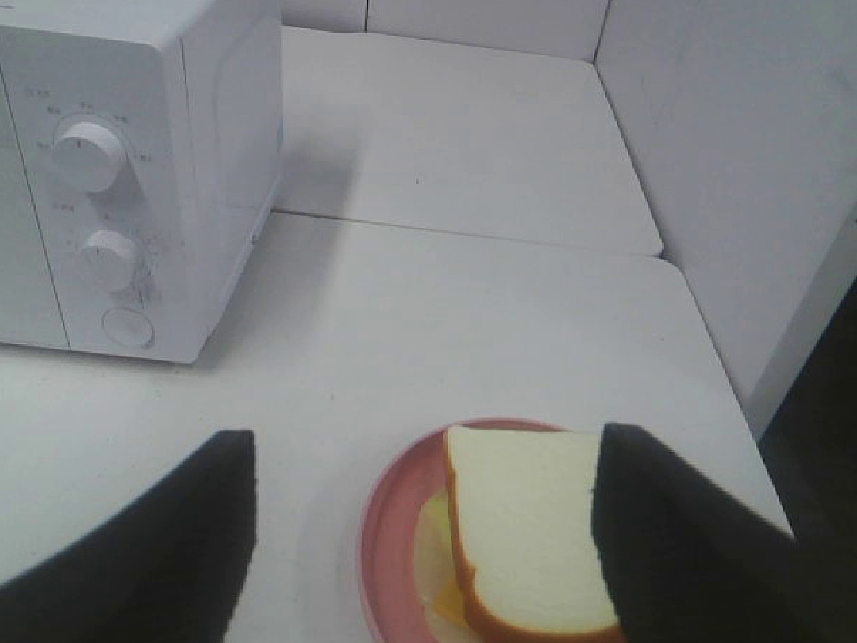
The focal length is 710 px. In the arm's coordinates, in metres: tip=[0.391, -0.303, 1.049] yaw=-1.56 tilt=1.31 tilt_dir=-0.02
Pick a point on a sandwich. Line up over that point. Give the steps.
Sandwich: pixel (527, 541)
Spot straight below the gripper: below the picture
Offset right in the picture: about 0.088 m
Offset up in the picture: about 0.153 m
Picture right, in the arm's axes = (cos(yaw), sin(yaw)) = (cos(-1.56), sin(-1.56)) = (0.011, -1.000)
Picture up, in the arm's axes = (-sin(yaw), cos(yaw)) = (1.000, 0.011)
Move = offset right * picture right + offset up * picture up = 0.088 * (0.011, -1.000) + 0.153 * (1.000, 0.011) = (0.154, -0.086) m
New position = tip + move = (0.391, -0.303) + (0.154, -0.086) = (0.545, -0.389) m
Length of the move = sqrt(0.154^2 + (-0.086)^2) = 0.176 m
Lined up before the move (within 0.02 m)? 0.176 >= 0.02, so no
